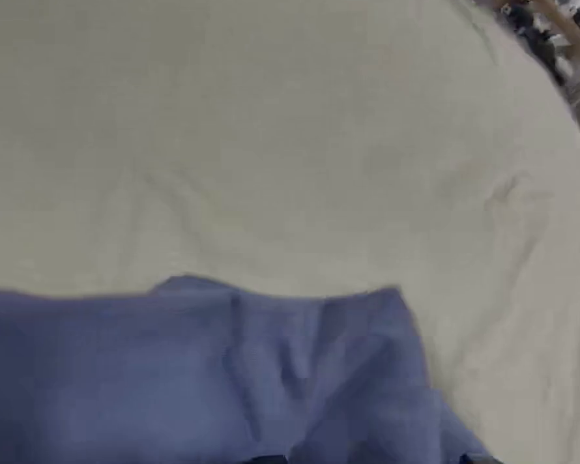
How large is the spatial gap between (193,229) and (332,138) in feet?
0.451

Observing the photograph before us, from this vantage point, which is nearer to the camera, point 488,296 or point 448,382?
point 448,382

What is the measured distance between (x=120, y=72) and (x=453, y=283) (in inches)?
11.55

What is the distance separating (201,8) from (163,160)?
17.6 cm

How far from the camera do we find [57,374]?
0.442 feet

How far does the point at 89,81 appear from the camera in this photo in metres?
0.215

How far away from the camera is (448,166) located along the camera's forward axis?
347 mm

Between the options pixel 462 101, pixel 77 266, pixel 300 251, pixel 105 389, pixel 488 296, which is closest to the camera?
pixel 105 389

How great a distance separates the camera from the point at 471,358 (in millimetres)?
249

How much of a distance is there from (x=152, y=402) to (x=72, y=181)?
0.122 m

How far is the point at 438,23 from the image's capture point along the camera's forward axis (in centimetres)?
55.0

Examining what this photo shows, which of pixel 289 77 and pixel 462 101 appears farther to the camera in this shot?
pixel 462 101

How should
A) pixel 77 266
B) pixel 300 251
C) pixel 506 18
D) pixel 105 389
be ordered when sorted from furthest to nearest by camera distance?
pixel 506 18 → pixel 300 251 → pixel 77 266 → pixel 105 389

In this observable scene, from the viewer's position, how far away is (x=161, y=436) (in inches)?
5.51

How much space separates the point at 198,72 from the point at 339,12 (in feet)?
0.763

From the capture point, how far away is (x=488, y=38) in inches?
26.89

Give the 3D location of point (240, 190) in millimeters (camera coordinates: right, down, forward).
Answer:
(-30, -25, 226)

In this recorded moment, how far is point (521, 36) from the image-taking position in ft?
11.152

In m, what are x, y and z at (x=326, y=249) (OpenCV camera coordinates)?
(0.023, 0.011, 0.234)

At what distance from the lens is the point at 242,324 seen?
0.597ft

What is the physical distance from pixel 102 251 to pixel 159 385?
0.235ft

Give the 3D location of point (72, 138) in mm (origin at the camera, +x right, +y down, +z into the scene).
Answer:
(-127, -58, 194)
